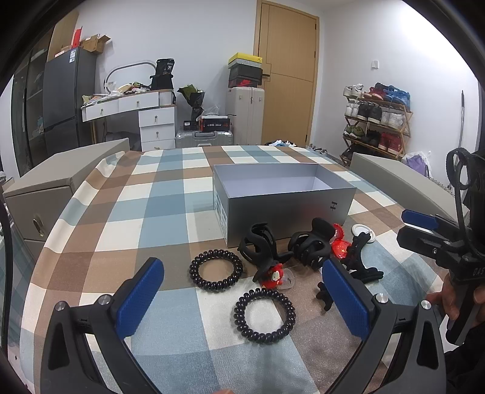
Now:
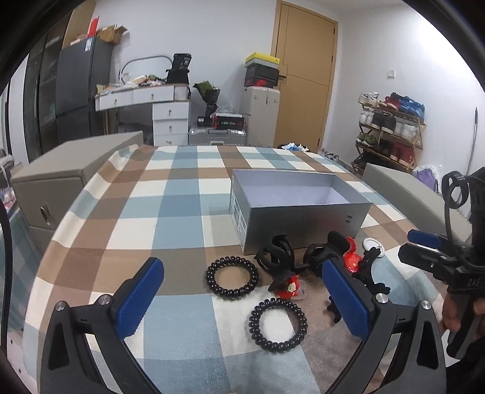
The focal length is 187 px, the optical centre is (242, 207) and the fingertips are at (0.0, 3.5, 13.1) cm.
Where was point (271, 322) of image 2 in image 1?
[257, 313]
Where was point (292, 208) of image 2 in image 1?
[271, 196]
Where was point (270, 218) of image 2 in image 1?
[250, 207]
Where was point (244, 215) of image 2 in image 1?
[224, 207]
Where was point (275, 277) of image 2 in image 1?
[260, 267]
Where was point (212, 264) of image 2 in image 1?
[196, 258]
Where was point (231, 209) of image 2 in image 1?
[214, 204]
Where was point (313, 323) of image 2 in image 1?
[302, 312]
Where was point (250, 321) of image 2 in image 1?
[235, 312]
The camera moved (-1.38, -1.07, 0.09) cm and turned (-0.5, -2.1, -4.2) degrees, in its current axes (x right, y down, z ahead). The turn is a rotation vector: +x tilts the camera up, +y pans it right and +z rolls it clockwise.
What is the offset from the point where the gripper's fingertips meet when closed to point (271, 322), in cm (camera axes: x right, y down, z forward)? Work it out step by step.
Same point in image 1: (257, 313)
Lens distortion: too large to triangulate
Estimated depth ≈ 13.9 cm
Right of the camera ≈ 2.5 cm
Down from the camera ≈ 10.1 cm
Offset = (right, down, depth) - fingertips = (2.5, 10.1, 13.9) - (0.0, 3.5, 13.1) = (2.5, 6.6, 0.8) cm
Between the fingers? no
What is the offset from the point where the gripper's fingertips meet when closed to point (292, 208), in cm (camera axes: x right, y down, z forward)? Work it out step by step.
Same point in image 1: (271, 196)
Lens distortion: too large to triangulate
Estimated depth ≈ 18.5 cm
Right of the camera = (x - centre x) × depth / focal length = (292 - 242) × 18.5 / 187 = 4.9 cm
Down from the camera = (y - centre y) × depth / focal length = (208 - 207) × 18.5 / 187 = 0.1 cm
Offset = (right, down, depth) - fingertips = (4.9, 0.1, 18.5) - (0.0, 3.5, 13.1) = (4.9, -3.4, 5.4) cm
Between the fingers? no
